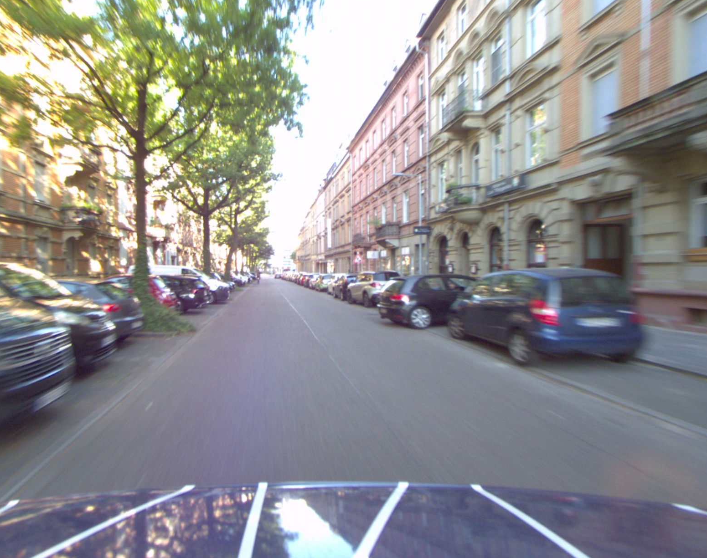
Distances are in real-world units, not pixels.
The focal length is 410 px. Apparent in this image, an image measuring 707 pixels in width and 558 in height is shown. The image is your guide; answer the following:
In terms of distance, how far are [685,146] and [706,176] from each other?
30.2 inches

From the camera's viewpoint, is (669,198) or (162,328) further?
(669,198)

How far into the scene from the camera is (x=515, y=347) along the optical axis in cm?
771

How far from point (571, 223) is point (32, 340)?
15.1 meters

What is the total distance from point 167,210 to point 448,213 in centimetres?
2984

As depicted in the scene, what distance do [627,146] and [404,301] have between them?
606 cm

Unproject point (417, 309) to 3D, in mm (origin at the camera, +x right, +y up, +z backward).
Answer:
(1519, -799, -11571)

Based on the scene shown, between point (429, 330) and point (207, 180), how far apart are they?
538 inches

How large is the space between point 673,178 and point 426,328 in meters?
6.42

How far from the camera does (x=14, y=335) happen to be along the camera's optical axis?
340 cm

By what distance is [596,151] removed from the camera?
536 inches

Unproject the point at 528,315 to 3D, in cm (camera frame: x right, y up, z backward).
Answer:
(269, -59, -751)

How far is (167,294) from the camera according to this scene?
12.1 metres

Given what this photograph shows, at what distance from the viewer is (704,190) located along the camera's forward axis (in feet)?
36.9

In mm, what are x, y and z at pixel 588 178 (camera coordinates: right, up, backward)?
(6571, 2954, -13956)

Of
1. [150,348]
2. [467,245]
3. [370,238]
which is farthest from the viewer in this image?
[370,238]

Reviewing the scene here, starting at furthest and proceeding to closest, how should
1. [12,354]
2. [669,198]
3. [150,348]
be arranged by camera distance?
[669,198] → [150,348] → [12,354]

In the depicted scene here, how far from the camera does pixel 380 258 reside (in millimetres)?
36309

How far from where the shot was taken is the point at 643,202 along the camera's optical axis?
1208 cm

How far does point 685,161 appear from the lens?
11.1 m

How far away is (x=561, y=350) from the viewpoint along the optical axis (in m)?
7.04

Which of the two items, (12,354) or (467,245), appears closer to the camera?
(12,354)

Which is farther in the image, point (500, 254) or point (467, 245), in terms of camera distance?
point (467, 245)
